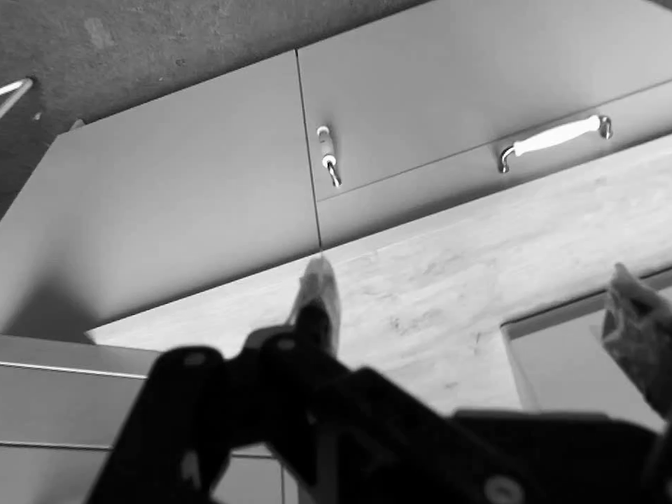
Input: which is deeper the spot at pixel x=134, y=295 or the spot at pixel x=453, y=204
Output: That would be the spot at pixel x=134, y=295.
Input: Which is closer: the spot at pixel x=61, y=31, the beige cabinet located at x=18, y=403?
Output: The beige cabinet located at x=18, y=403 is closer.
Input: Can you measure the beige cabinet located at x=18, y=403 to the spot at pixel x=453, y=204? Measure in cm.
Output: Roughly 52.0 centimeters in a straight line.
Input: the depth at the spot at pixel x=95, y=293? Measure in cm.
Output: It's 73.3 centimeters away.
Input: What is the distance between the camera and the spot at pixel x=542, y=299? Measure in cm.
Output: Its depth is about 67.6 centimeters.
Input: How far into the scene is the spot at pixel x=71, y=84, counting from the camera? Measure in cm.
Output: I'd estimate 131.3 centimeters.
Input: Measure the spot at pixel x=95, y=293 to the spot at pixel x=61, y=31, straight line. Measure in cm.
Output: Just about 82.0 centimeters.
